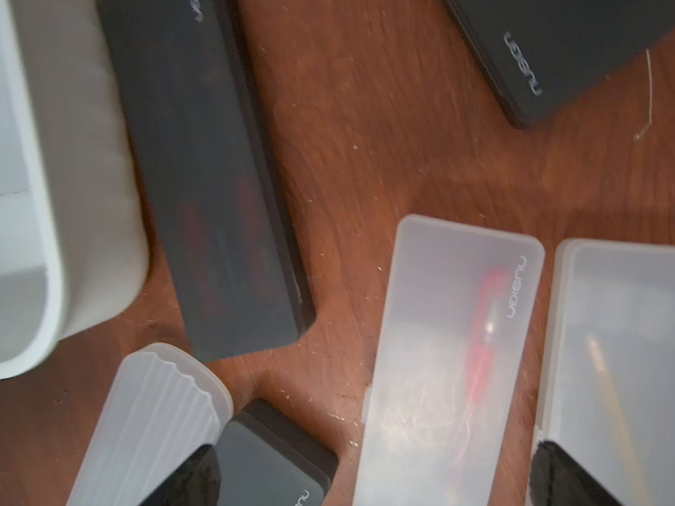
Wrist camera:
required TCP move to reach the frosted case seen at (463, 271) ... 2 inches right, 0 inches up and 4 inches forward
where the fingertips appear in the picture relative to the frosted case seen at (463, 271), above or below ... below
